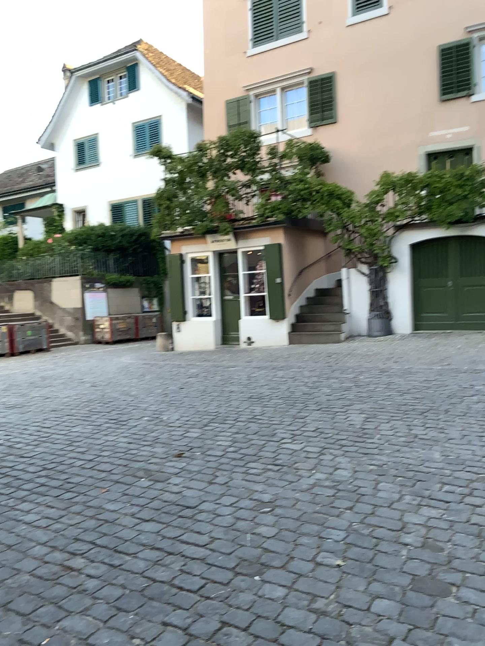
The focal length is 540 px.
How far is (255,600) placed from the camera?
7.64 feet

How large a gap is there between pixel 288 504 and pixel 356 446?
120 cm

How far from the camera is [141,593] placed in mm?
2438

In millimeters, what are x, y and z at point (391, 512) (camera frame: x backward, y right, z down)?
(-3076, 858, 1124)

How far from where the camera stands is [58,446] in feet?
16.0

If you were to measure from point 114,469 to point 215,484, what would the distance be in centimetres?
92

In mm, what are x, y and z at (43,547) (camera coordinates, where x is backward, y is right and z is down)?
(-2918, -1076, 1258)

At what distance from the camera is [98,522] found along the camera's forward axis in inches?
125

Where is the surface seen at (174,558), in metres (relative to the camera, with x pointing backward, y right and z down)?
(-2.72, -0.34, 1.22)

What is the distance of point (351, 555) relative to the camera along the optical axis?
2635 mm

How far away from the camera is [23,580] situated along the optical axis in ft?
8.55

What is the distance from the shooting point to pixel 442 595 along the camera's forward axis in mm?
2289

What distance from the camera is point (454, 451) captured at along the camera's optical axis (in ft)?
13.1

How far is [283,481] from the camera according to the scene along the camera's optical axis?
3.64 meters
